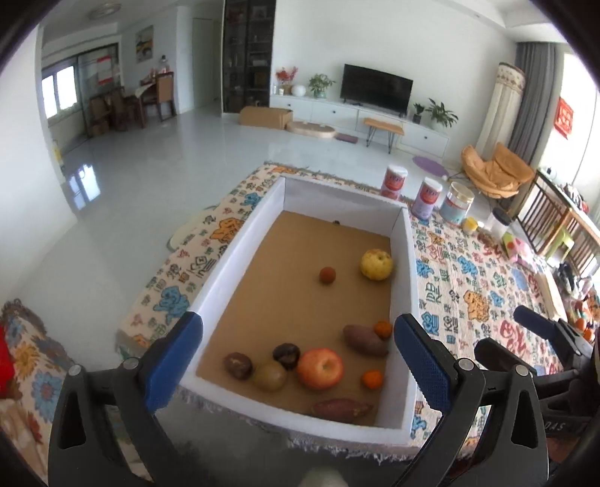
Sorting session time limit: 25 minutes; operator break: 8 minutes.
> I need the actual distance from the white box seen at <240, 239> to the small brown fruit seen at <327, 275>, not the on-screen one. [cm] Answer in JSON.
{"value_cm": 17.4}
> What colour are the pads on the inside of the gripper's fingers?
The pads are dark blue.
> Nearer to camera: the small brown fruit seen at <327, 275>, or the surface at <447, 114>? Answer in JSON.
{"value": "small brown fruit seen at <327, 275>"}
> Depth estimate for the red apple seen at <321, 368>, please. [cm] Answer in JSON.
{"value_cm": 28.0}
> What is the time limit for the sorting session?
25 minutes
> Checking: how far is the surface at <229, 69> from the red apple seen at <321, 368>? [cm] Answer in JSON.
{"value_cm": 360.1}
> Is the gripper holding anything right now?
No, the gripper's jaws are open and not holding anything.
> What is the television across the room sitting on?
The television is on a long, low white cabinet against the wall.
